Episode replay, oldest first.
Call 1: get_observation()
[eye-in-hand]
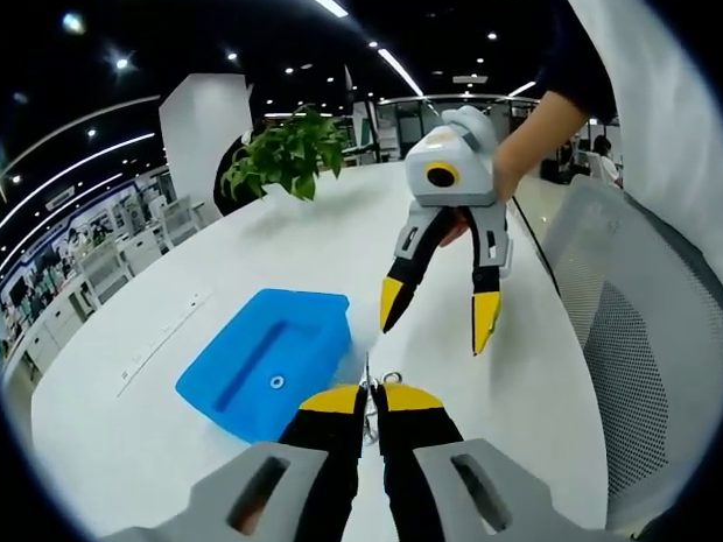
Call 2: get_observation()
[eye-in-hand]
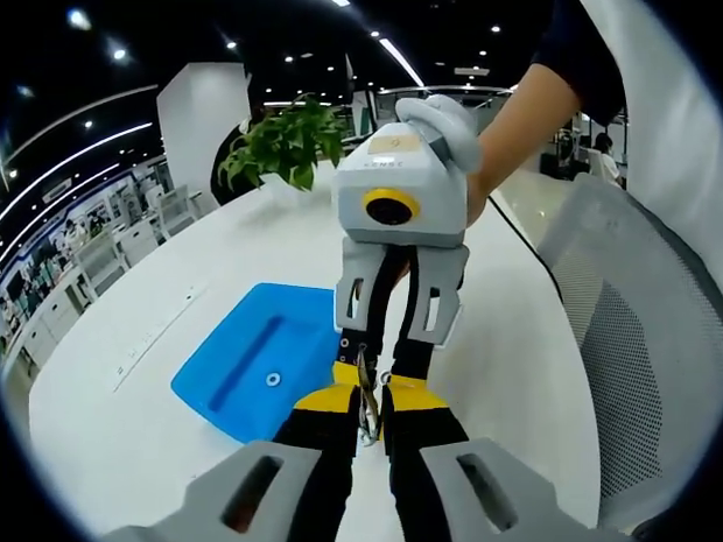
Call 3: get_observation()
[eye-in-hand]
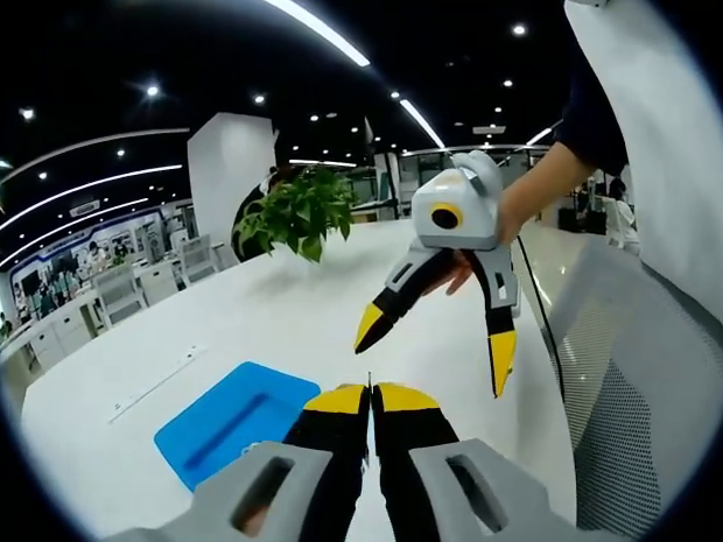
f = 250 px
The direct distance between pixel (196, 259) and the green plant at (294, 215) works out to 2.42 m.
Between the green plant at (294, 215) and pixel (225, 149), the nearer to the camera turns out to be the green plant at (294, 215).
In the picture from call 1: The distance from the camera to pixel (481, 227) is 0.19 m.
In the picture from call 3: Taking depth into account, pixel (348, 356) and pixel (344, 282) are 0.33 m apart.
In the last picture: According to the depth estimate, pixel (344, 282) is 0.67 m from the camera.
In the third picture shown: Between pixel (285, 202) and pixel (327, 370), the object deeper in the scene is pixel (285, 202).
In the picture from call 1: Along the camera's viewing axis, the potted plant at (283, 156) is 0.60 m out.
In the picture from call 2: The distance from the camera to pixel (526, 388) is 0.17 m.
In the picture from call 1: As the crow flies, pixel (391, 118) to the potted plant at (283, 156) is 5.50 m.
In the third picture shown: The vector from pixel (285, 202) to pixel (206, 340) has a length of 0.43 m.
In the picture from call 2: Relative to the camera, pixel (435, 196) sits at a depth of 0.11 m.
